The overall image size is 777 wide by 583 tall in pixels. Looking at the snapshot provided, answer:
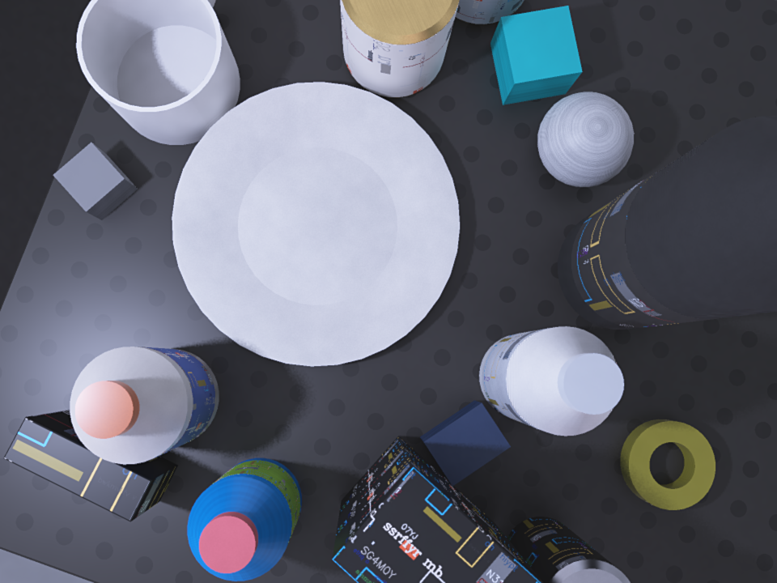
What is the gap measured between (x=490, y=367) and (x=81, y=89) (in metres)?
0.96

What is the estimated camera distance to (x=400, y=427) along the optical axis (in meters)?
0.59

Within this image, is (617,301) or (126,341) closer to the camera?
(617,301)

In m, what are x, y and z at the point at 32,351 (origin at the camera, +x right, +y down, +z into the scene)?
(-0.250, 0.042, 0.584)

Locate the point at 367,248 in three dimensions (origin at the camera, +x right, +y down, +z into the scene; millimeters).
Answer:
(-15, -31, 593)

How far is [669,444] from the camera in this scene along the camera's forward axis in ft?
1.94

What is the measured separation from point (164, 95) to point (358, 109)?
0.14 m

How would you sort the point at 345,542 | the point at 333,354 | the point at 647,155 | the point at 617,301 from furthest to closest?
the point at 647,155, the point at 333,354, the point at 617,301, the point at 345,542

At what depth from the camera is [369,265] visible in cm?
59.2

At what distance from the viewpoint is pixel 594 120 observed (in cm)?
54.4

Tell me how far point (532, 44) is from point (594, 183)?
0.10 meters

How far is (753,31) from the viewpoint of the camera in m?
0.62

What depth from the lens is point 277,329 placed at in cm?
57.8

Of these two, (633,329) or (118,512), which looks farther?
(633,329)

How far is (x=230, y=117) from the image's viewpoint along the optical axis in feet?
1.91

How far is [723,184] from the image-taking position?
0.35 meters

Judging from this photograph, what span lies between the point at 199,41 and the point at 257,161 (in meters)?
0.10
